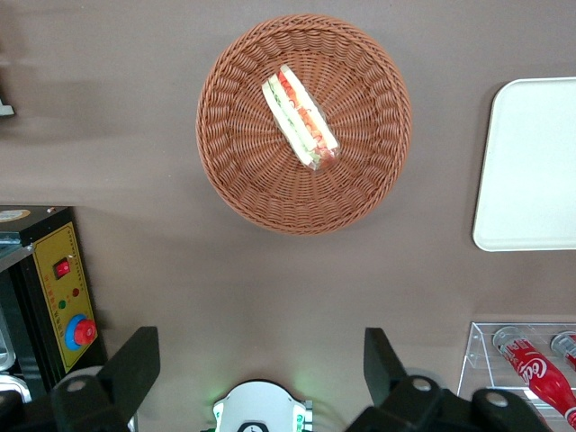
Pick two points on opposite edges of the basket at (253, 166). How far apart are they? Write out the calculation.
Actual span ≈ 28.8 cm
Edges: (196, 124), (410, 124)
Apparent span = 410 - 196 = 214 px
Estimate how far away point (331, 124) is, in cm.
50.4
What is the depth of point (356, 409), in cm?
71.5
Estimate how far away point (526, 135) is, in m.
0.517
